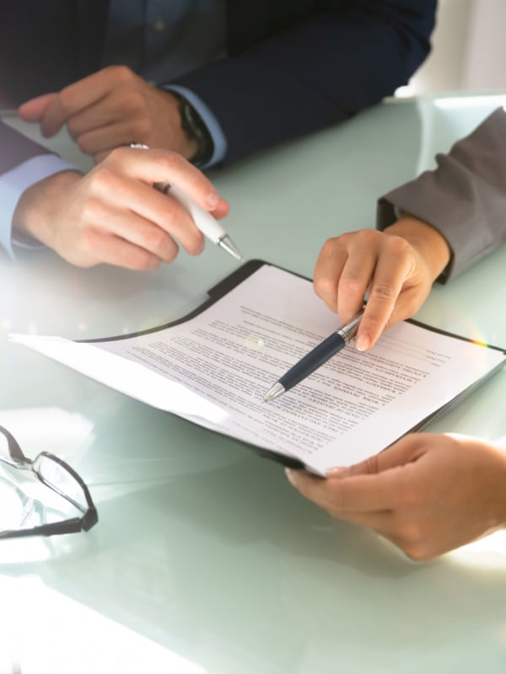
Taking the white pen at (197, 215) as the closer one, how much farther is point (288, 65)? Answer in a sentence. It's 26.8 centimetres farther away.
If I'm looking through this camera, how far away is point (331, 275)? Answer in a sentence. I'd estimate 94.8 centimetres.
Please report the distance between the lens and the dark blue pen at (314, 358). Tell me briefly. Somewhere near 88.0 centimetres.
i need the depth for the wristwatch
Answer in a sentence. I'd estimate 119.7 centimetres.
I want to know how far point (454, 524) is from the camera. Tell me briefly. About 77.2 centimetres.
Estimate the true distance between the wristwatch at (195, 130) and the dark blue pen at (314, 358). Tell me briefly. Estimated: 39.4 centimetres.
